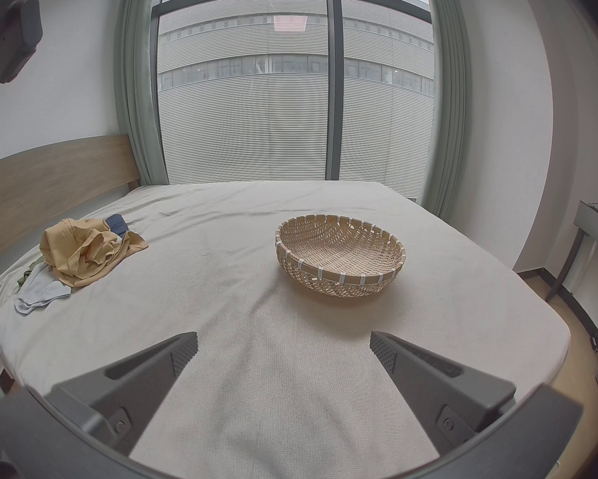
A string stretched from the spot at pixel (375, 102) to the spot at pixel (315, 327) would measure 154.7 cm.
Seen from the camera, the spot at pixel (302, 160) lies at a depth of 143.0 cm.
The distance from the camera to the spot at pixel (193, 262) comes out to 42.5 cm.
